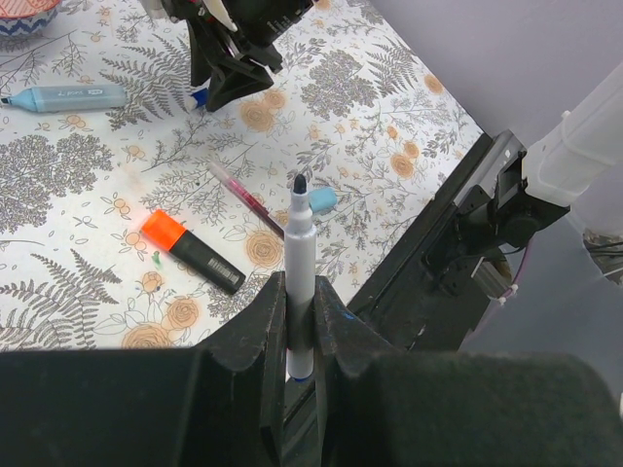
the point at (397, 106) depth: 59 cm.
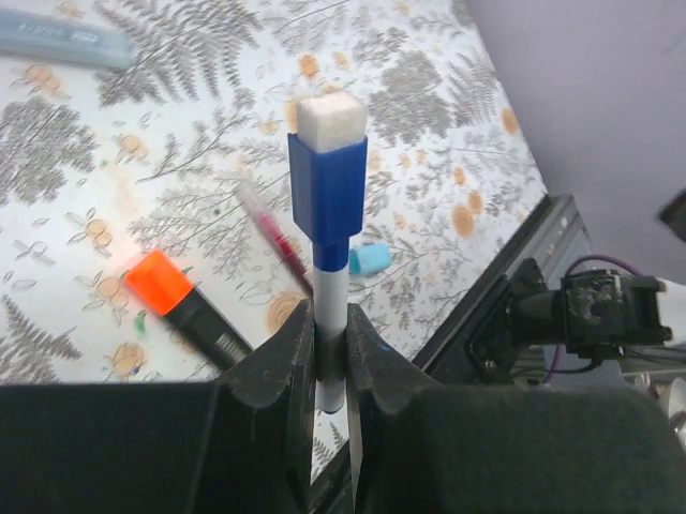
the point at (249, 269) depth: 31 cm.
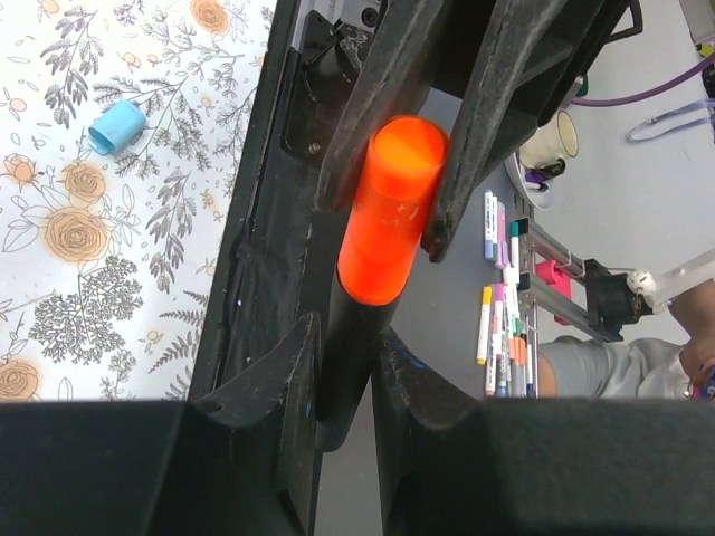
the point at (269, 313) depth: 41 cm.
